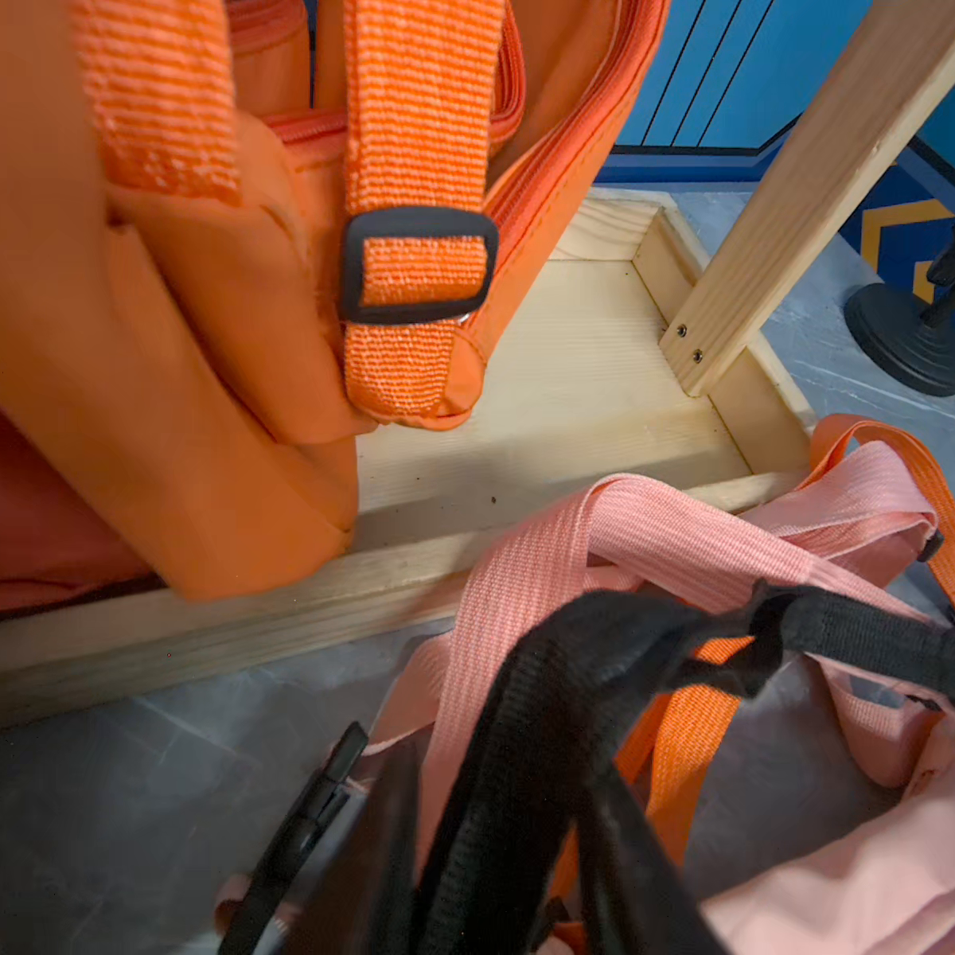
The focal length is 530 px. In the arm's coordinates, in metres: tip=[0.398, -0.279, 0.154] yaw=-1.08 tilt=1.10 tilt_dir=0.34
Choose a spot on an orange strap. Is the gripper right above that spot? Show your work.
Orange strap: pixel (423, 48)
Going straight down, the gripper lands at: (400, 824)
Error right in the picture ≈ -0.032 m, after correcting for the viewing angle (in raw pixels, the point is right of the landing spot)
Error up in the picture ≈ 0.090 m
Picture right, in the arm's axes = (cos(yaw), sin(yaw)) = (cos(-1.08), sin(-1.08)) = (0.471, -0.882)
Picture up, in the arm's axes = (-sin(yaw), cos(yaw)) = (0.882, 0.471)
Move = error right × picture right + error up × picture up = -0.032 × (0.471, -0.882) + 0.090 × (0.882, 0.471) = (0.064, 0.071) m
Target = tip + move = (0.398, -0.279) + (0.064, 0.071) = (0.462, -0.208) m
Length of the move = √(0.064² + 0.071²) = 0.096 m
Lined up (within 0.02 m)? 0.096 ≥ 0.02, so no
